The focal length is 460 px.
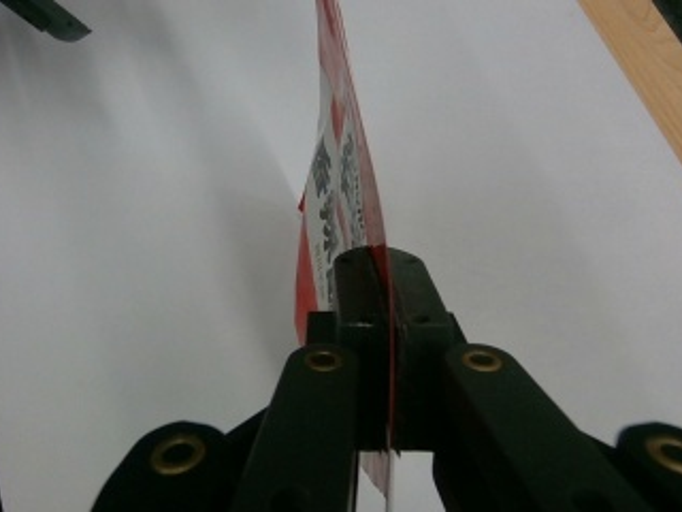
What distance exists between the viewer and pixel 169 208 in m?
0.307

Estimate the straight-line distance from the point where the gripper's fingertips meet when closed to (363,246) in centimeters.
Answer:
1.1

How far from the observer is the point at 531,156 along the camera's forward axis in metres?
0.339

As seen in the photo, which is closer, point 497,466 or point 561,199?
point 497,466

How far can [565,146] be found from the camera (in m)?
0.343

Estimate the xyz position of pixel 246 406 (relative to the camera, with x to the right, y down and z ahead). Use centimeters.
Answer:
(-5.7, 9.0, 27.6)

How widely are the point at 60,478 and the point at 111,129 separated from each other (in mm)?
224

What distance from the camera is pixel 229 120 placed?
12.96 inches

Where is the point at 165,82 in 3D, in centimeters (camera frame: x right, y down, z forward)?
(-12.8, -12.6, 33.3)

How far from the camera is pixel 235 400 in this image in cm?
27.6

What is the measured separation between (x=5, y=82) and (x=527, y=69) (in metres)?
0.386

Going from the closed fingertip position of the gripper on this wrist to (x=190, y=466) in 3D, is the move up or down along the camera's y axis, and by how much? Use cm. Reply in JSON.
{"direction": "down", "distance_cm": 1.9}

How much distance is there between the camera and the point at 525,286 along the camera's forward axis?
12.22 inches

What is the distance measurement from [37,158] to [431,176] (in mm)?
271

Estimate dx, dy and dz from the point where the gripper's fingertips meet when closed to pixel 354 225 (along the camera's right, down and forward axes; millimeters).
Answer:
(-3, -15, 13)

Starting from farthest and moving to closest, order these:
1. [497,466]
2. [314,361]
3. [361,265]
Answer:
[361,265], [314,361], [497,466]

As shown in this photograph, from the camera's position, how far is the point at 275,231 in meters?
0.308

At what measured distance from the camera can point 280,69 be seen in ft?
1.130

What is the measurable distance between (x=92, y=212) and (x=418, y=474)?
264 mm

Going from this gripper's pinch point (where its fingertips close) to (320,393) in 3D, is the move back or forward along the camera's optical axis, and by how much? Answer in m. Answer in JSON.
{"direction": "back", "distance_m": 0.047}

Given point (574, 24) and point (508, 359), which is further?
point (574, 24)

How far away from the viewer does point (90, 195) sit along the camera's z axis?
0.305m

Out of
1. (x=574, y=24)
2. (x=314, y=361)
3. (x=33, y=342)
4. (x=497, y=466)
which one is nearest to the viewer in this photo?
(x=497, y=466)

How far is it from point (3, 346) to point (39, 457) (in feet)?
0.228

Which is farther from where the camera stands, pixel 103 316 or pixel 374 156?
pixel 374 156

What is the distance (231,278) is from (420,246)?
0.416 ft

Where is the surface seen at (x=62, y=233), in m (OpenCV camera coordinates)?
(-0.181, -0.015, 0.296)
